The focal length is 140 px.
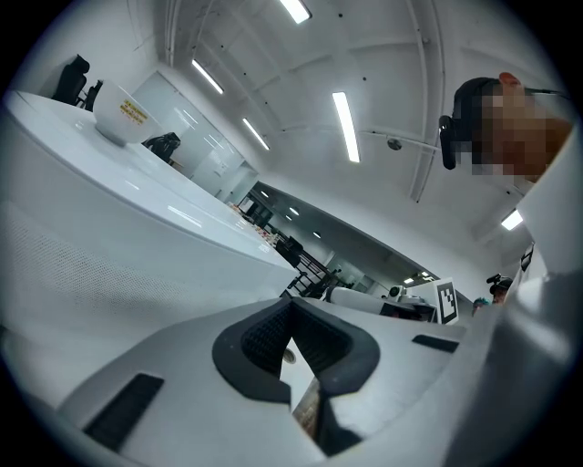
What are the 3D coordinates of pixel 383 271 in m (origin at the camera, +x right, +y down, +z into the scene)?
(2.744, 1.186, 3.497)

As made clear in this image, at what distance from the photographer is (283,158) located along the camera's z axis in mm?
4719

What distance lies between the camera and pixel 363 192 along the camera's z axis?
116.87 inches

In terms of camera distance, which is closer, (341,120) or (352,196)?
(341,120)

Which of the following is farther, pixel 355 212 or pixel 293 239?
pixel 355 212

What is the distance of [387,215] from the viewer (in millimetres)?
2600

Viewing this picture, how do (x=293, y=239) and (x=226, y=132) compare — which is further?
(x=226, y=132)

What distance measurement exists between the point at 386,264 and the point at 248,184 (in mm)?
5608

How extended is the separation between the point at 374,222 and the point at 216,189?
5036 mm

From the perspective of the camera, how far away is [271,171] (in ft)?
16.236

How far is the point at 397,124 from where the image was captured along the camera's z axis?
1.534 meters

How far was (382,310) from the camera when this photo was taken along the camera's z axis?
122mm

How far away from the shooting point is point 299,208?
4.923m

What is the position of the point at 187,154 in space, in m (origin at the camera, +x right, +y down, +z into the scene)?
(-3.199, -2.372, 3.343)

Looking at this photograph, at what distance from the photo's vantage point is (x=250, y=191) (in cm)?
535.2

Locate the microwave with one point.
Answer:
(101, 246)

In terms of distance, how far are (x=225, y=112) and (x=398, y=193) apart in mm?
5537

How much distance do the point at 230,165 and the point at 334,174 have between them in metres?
3.604
